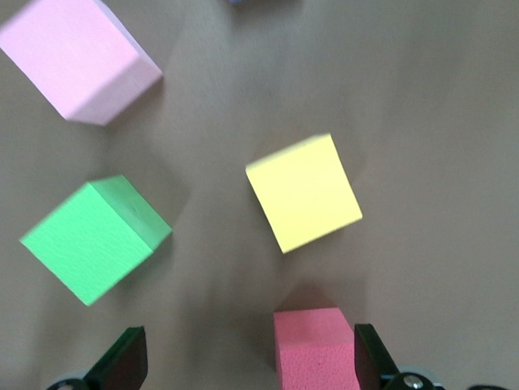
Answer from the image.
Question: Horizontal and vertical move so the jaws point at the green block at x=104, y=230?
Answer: Adjust 98 millimeters to the left and 34 millimeters up.

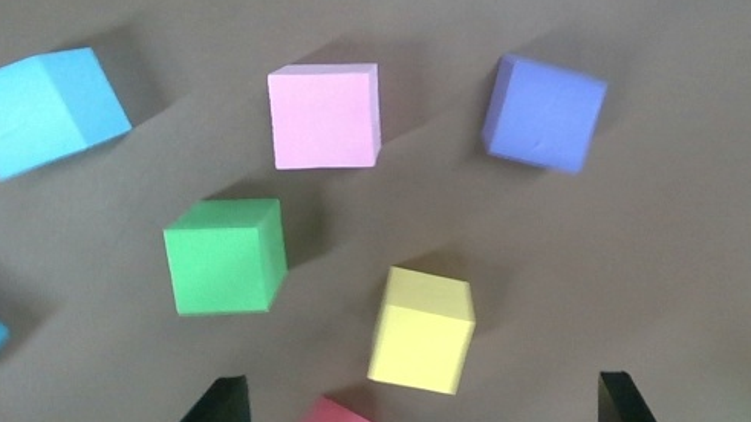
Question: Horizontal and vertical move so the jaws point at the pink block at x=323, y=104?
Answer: Adjust 73 millimeters to the left and 76 millimeters up.

